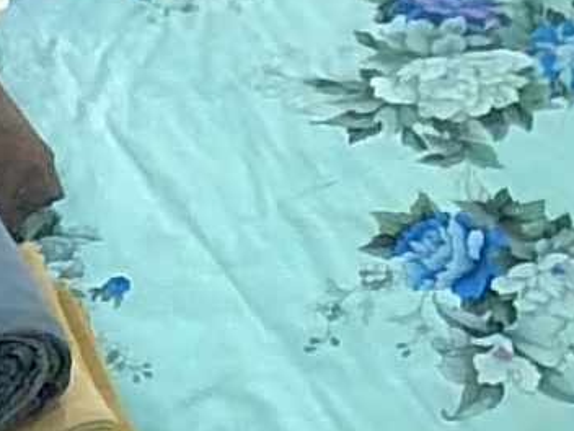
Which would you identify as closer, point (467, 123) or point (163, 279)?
point (163, 279)

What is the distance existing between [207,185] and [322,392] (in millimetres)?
281

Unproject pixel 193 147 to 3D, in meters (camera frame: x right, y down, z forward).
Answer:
(-0.105, -0.075, 1.044)

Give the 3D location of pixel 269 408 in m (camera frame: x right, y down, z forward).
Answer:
(-0.015, 0.164, 0.792)

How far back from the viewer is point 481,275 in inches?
35.69

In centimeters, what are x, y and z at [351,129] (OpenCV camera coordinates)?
(7.1, -9.5, 107.5)

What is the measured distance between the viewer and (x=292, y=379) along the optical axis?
2.695 ft

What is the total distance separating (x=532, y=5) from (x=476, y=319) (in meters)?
0.528

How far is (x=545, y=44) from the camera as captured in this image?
1.187 meters

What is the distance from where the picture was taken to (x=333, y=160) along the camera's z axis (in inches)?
40.86

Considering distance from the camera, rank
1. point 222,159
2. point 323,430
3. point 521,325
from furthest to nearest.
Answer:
point 222,159 > point 521,325 > point 323,430

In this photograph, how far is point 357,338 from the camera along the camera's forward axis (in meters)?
0.858

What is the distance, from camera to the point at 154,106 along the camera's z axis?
111.3cm

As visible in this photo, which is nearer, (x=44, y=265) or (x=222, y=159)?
(x=44, y=265)

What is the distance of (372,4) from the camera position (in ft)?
4.108

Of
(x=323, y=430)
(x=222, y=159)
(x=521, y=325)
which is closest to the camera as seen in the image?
(x=323, y=430)

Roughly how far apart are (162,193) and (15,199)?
0.496 feet

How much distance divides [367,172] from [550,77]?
0.273 metres

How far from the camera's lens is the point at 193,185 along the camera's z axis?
3.244 ft

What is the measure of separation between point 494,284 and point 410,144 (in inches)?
8.78

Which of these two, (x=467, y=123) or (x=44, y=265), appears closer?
(x=44, y=265)

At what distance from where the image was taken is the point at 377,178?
1.010m

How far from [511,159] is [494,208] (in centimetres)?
7.9
